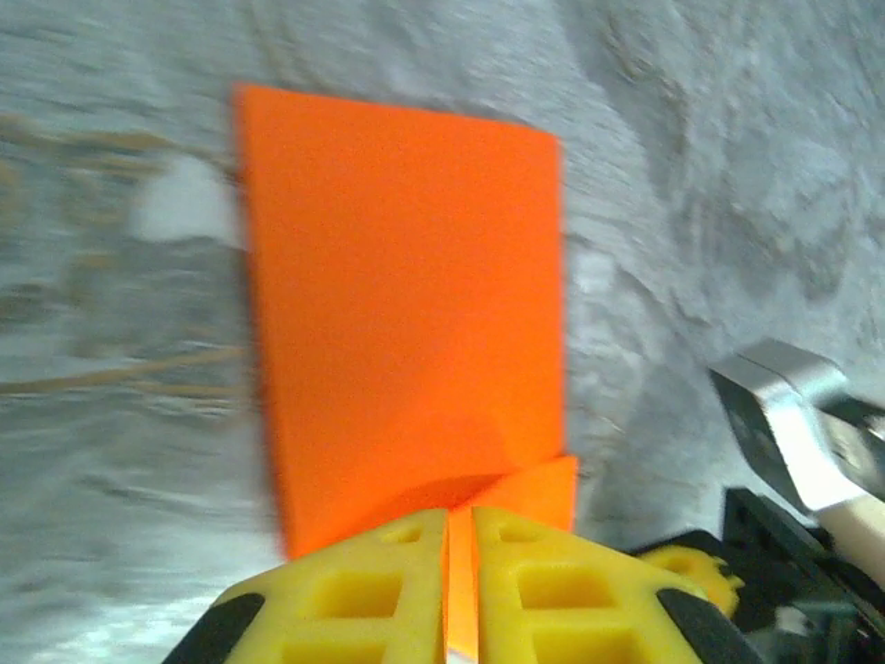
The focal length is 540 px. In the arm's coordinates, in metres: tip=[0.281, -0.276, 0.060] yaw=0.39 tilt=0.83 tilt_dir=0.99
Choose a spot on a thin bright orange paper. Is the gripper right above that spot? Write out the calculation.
Thin bright orange paper: at (404, 224)
Spot straight below the gripper: (330, 481)
Error right in the image ≈ 0.020 m
Error up in the image ≈ 0.061 m
Image right, in the arm's axes = (cos(yaw), sin(yaw)) = (cos(0.39), sin(0.39)) = (0.925, 0.380)
Image up, in the arm's axes = (-sin(yaw), cos(yaw)) = (-0.380, 0.925)
Move = error right × image right + error up × image up = 0.020 × (0.925, 0.380) + 0.061 × (-0.380, 0.925) = (-0.005, 0.064) m
Target = tip + move = (0.281, -0.276) + (-0.005, 0.064) = (0.276, -0.212) m
Distance to move = √((-0.005)² + 0.064²) = 0.064 m
Lined up (within 0.02 m)? 0.064 ≥ 0.02, so no
